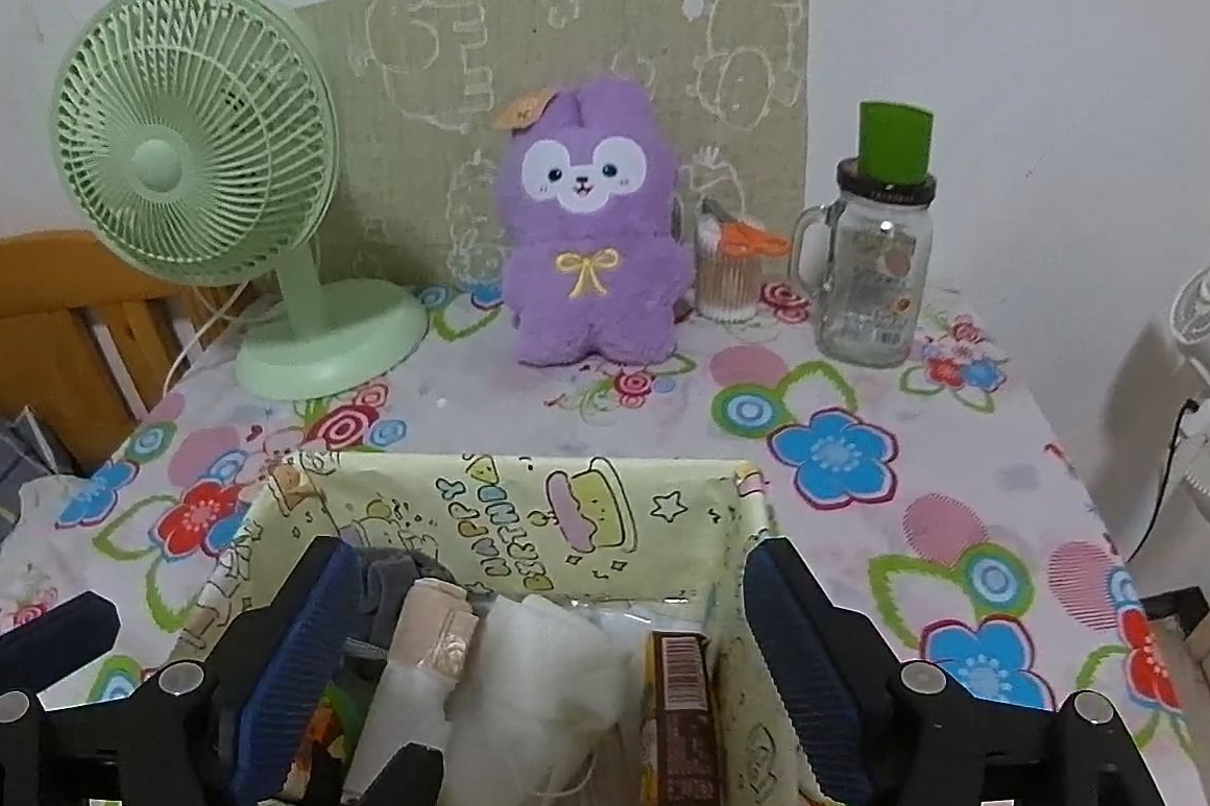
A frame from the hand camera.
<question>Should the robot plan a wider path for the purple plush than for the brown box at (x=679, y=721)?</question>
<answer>yes</answer>
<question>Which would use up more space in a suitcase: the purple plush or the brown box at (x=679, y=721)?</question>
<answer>the purple plush</answer>
